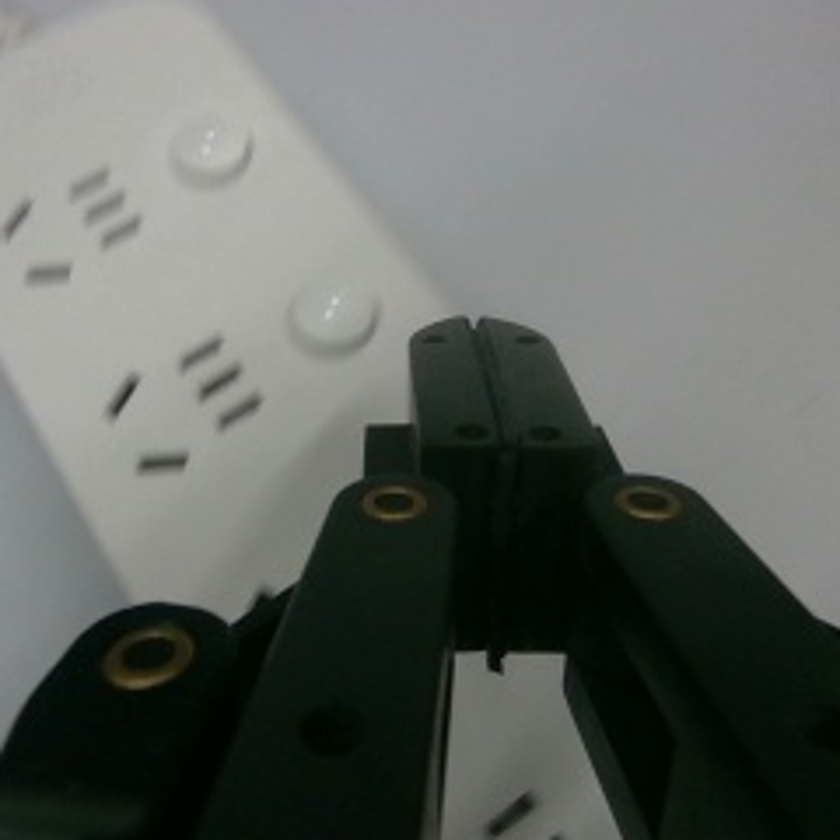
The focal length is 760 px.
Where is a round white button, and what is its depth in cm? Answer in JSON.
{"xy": [334, 306], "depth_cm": 12.6}
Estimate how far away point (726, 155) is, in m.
0.173
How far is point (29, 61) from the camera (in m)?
0.148
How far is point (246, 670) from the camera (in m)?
0.066
